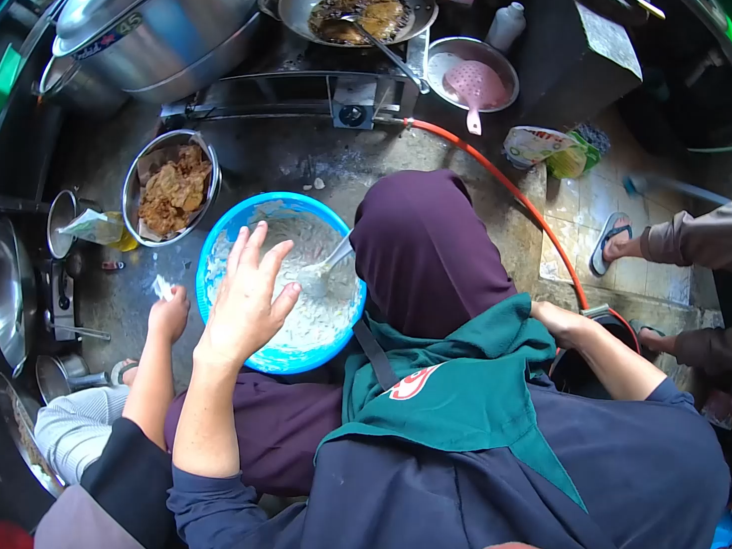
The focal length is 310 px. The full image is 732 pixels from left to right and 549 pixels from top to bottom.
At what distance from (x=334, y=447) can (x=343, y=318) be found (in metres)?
0.348

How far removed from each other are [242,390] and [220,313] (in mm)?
139

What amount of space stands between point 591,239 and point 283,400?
39.91 inches

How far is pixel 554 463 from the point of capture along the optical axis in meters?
0.136

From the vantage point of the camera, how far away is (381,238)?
12.19 inches

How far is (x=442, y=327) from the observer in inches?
13.23

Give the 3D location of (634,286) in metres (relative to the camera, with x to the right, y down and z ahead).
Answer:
(1.005, 0.035, 0.818)

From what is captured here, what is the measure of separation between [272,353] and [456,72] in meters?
0.793

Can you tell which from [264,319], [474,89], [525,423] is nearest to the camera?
[525,423]

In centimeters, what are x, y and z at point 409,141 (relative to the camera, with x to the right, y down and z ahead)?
(10.6, -33.7, 72.1)

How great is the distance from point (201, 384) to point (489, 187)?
744 mm

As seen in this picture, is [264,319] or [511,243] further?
[511,243]

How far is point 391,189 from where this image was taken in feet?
0.970

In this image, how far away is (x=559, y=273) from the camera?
81.0 cm

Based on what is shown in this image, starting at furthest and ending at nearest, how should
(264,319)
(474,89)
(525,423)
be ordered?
(474,89)
(264,319)
(525,423)

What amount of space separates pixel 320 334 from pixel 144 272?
0.625 metres

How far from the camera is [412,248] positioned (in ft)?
0.972

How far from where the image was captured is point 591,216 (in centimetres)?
81.7

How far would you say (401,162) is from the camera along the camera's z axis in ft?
2.372

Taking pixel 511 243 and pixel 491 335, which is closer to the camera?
pixel 491 335

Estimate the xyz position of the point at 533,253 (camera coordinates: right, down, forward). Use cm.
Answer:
(44.5, -5.9, 72.7)

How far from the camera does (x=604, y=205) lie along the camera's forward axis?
32.22 inches
